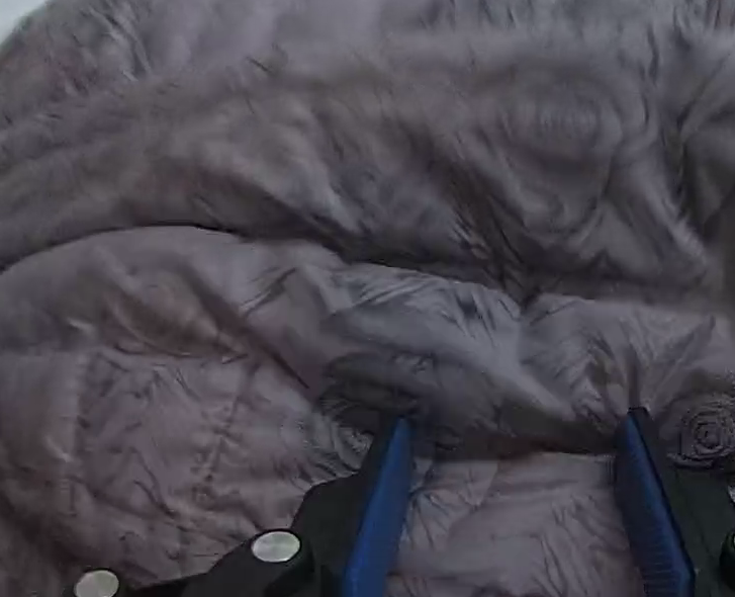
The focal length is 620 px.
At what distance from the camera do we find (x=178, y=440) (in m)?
0.136

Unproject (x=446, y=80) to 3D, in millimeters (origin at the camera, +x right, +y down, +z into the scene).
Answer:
(16, -47, 129)

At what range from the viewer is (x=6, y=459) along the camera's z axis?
16.5 centimetres

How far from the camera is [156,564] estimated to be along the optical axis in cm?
13.2

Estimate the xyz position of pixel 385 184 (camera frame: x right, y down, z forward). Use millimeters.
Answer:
(3, -24, 129)

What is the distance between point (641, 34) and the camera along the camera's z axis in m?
0.118

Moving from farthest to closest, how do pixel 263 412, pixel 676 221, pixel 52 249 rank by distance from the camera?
pixel 52 249 > pixel 263 412 > pixel 676 221

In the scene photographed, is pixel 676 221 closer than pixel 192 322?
Yes

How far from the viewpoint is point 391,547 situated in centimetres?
9.7

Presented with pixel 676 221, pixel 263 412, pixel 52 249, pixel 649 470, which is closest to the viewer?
pixel 649 470

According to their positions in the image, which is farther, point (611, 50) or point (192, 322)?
point (192, 322)

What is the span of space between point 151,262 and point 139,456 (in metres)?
0.046

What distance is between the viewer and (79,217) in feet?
0.554

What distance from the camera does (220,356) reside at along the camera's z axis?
13.7 cm

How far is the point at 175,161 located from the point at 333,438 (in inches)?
3.13

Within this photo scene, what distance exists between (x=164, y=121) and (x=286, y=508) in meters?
0.103

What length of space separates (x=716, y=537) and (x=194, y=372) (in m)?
0.112

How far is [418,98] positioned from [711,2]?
78 mm

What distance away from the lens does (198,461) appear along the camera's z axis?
134 mm

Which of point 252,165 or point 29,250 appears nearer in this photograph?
point 252,165

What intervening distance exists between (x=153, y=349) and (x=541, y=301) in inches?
3.58

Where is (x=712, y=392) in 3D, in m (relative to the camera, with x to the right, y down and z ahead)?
(0.063, 0.018, 0.103)

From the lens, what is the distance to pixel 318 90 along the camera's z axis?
14.0 cm
